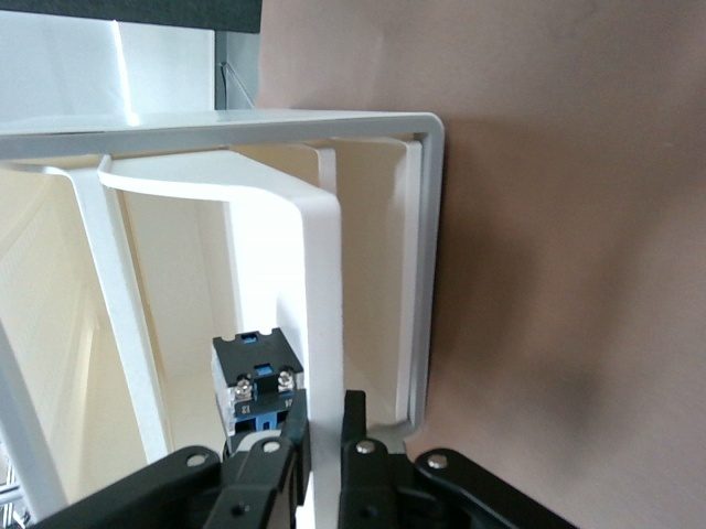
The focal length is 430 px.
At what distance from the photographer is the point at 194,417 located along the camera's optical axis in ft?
1.106

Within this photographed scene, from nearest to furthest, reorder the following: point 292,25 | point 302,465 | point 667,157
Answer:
point 302,465
point 667,157
point 292,25

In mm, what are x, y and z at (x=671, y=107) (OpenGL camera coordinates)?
(134, 69, -180)

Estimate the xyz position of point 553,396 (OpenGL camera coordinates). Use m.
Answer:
(0.119, -0.077, -0.257)

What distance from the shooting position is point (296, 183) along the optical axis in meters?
0.134

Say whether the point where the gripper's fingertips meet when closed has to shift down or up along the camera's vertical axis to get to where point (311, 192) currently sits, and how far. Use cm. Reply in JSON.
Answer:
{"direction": "up", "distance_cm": 8.5}

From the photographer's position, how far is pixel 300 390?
0.160 m

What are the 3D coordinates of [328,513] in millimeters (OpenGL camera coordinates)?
(-10, -88, -153)

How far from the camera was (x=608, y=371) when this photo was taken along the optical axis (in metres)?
0.223

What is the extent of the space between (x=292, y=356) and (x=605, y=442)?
7.16 inches

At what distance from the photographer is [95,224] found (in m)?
0.215

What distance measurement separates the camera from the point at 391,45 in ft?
1.151

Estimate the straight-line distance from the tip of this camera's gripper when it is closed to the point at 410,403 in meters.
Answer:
0.234

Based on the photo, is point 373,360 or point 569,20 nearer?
point 569,20

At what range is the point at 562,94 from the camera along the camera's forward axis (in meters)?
0.224

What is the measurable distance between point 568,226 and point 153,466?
22.1cm

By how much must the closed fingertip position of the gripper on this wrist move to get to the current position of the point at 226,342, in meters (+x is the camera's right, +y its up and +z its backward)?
(-0.045, 0.031, -0.018)

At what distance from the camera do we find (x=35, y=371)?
27.1 centimetres

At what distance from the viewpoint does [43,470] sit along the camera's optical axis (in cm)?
26.3

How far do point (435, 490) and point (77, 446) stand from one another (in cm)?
32.3

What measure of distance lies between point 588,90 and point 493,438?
0.773 ft

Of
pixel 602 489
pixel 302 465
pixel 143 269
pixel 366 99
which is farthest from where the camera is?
pixel 366 99

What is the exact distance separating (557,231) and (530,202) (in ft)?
0.083

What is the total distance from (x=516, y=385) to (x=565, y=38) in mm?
207

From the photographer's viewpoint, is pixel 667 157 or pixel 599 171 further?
pixel 599 171

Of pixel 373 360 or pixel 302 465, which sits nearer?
pixel 302 465

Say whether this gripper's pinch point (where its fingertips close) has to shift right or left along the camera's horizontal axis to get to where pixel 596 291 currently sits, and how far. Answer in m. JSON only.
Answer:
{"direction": "right", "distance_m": 0.136}
